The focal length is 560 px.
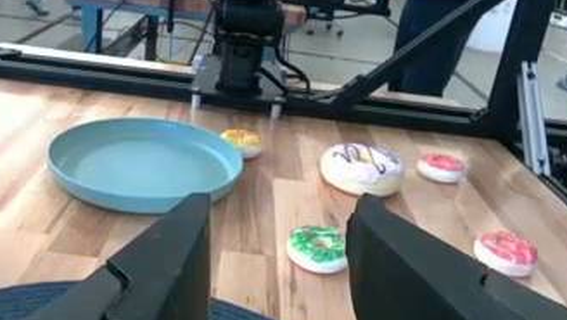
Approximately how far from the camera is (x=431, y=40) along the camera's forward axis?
0.774m

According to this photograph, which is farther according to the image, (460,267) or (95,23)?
(95,23)

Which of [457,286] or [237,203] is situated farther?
[237,203]

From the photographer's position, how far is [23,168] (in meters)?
0.514

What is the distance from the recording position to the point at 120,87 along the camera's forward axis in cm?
76.4

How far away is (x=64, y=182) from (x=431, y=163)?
40.0 centimetres

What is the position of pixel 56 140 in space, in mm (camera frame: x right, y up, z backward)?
(-224, 19, -534)

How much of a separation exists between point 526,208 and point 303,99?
1.034 ft

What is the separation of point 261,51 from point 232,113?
9.3 centimetres

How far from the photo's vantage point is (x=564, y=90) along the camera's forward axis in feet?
11.919

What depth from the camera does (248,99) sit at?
2.486ft

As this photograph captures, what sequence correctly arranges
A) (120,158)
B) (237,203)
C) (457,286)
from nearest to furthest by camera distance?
1. (457,286)
2. (237,203)
3. (120,158)

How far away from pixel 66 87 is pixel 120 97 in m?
0.080

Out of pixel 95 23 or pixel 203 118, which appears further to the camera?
pixel 95 23

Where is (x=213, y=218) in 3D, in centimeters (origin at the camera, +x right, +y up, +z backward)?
(-6.2, -5.1, -49.1)

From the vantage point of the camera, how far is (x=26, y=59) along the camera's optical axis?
0.794m

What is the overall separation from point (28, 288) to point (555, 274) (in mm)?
416

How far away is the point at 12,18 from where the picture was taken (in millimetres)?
4041

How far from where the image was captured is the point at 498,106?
81.0cm

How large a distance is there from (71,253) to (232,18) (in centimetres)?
40.0

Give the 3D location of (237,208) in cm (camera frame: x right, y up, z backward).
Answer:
(-4.3, -4.4, -51.5)

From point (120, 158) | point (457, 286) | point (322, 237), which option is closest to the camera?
point (457, 286)

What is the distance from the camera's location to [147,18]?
2139 mm
